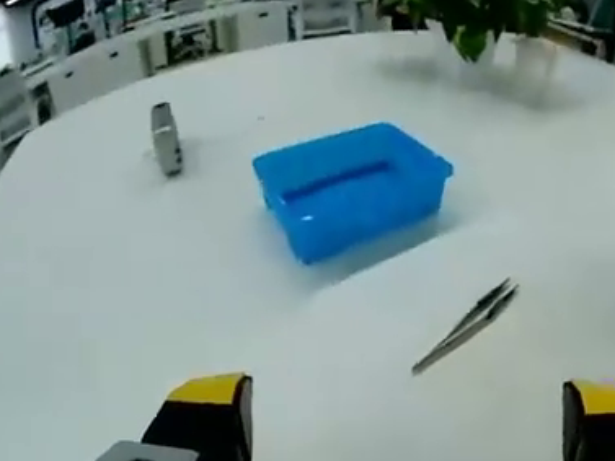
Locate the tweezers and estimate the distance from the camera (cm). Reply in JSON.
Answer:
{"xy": [467, 326], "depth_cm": 23.5}

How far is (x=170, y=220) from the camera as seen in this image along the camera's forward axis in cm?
37.5

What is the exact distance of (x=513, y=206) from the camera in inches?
12.98

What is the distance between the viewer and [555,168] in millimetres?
374

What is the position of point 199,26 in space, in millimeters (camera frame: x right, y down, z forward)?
(-1665, -2648, 3966)

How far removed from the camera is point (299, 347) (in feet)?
0.809

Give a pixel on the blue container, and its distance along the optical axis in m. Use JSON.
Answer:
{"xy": [349, 189], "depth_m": 0.374}

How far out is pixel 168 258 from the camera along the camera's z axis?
331mm

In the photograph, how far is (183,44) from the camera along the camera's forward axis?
160.31 inches

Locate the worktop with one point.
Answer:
[115, 280]

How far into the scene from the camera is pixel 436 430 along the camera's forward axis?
0.184m

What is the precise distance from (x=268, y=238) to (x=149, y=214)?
0.549 feet

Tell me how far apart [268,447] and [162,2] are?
5.450 m

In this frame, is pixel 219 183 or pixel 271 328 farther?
pixel 219 183

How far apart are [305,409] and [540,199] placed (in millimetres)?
339

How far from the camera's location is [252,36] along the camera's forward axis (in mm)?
2346

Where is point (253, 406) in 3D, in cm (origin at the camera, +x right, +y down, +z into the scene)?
(-4.4, 12.0, 21.7)

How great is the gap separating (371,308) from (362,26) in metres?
2.915

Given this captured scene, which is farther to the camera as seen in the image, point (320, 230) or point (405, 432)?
point (320, 230)

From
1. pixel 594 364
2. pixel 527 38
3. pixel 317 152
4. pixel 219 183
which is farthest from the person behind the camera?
pixel 527 38
